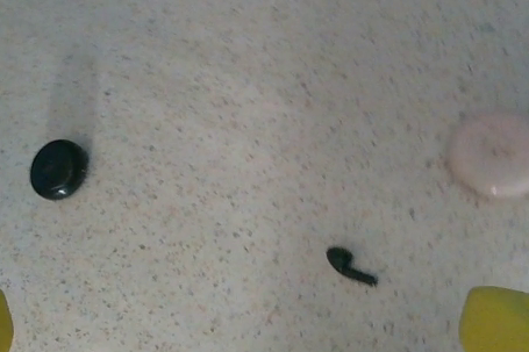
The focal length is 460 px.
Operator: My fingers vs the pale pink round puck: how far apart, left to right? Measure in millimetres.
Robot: Just about 143 millimeters to the right.
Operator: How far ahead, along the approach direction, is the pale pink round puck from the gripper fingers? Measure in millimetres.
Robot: 147 millimeters ahead.
